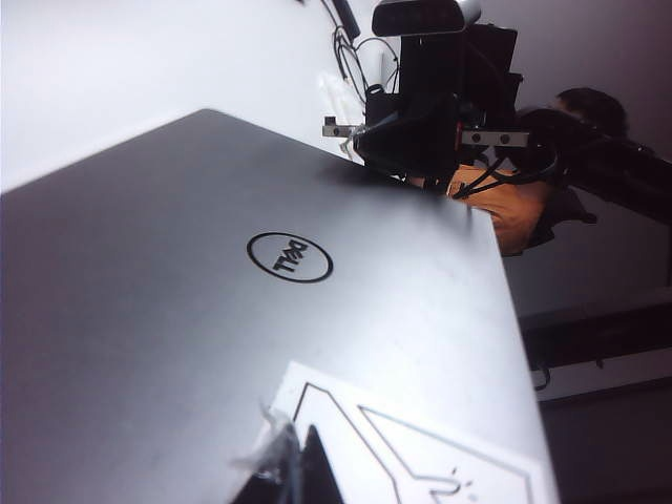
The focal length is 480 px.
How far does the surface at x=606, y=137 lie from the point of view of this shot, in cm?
41.5 centimetres
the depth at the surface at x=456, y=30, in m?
0.333 metres
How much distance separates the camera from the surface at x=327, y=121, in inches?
16.5 inches
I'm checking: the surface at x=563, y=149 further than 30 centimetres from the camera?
yes
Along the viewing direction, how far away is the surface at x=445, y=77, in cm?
34.7 centimetres
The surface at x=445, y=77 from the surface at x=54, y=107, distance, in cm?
25.1 centimetres
